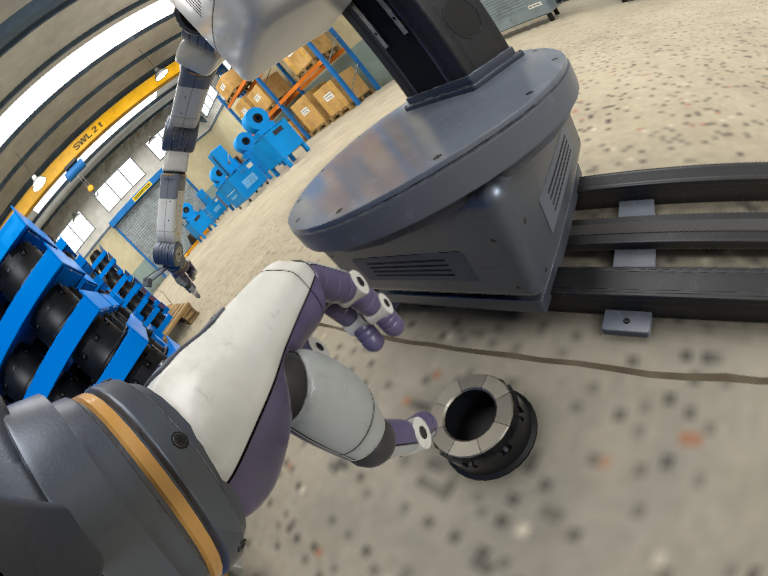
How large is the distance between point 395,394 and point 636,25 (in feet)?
6.372

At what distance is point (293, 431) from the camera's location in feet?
0.313

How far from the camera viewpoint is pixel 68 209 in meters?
8.319

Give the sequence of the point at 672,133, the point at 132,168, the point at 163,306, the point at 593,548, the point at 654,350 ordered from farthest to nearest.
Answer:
1. the point at 132,168
2. the point at 163,306
3. the point at 672,133
4. the point at 654,350
5. the point at 593,548

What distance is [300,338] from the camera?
10.8cm

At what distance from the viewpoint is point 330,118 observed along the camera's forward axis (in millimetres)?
6822

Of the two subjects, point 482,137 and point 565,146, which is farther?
point 565,146

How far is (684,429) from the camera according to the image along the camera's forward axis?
0.642 feet

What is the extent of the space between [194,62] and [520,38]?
2.710 m

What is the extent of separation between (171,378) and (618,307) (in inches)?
15.86

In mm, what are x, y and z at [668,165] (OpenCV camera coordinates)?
(488, -210, 391)

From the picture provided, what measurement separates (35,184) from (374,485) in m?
8.905

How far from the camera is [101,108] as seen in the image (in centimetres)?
603.5

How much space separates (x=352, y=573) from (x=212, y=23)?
0.661 metres

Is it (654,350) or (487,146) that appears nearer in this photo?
(487,146)

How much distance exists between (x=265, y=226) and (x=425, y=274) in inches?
80.23

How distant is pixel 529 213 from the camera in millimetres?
289

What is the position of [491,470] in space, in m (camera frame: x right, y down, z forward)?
(0.110, 0.186, 0.290)

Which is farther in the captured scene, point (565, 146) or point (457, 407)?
point (565, 146)

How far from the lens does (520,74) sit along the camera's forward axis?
11.71 inches

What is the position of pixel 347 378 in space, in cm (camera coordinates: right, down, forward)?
(-1.2, 2.9, 10.3)

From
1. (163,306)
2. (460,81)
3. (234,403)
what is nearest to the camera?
(234,403)

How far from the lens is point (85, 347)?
0.356 metres
